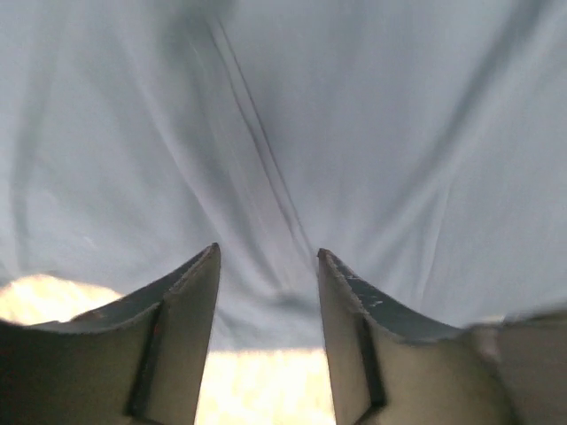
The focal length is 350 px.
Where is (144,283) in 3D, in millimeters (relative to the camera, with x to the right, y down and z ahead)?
(-94, 47, 237)

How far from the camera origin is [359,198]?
220mm

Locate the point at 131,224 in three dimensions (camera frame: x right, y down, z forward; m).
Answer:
(-0.096, 0.006, 0.221)

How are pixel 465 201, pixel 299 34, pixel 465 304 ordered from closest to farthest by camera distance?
pixel 299 34, pixel 465 201, pixel 465 304

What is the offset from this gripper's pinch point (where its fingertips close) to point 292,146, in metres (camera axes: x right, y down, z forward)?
(0.012, -0.058, 0.058)

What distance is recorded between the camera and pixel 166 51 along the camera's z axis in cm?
18.7

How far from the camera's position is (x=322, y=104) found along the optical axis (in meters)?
0.200

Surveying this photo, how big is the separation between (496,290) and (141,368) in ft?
0.847

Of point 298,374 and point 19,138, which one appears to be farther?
point 298,374

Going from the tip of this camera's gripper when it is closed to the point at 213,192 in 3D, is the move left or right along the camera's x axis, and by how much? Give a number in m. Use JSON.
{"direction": "left", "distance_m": 0.037}

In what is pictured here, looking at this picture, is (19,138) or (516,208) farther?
(516,208)

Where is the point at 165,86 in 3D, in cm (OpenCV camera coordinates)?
(-6.6, -7.2, 19.3)

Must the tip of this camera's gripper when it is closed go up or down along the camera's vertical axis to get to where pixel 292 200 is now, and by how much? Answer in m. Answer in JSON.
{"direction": "up", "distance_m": 0.027}

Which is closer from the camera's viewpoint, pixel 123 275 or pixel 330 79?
pixel 330 79

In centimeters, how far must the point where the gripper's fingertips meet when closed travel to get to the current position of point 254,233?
7.8

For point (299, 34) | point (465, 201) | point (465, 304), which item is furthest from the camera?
point (465, 304)

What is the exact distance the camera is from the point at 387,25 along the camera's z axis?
18.6cm

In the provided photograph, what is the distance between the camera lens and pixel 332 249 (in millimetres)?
232

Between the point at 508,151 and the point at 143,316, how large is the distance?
0.227 meters

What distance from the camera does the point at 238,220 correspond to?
223 mm

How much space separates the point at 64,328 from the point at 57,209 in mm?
188

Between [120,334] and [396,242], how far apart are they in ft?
0.661

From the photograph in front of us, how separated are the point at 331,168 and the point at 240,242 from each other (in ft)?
0.248

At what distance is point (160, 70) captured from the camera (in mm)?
190

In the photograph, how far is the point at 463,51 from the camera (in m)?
0.192

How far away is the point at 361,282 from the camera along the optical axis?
0.339 ft

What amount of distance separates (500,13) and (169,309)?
0.222 meters
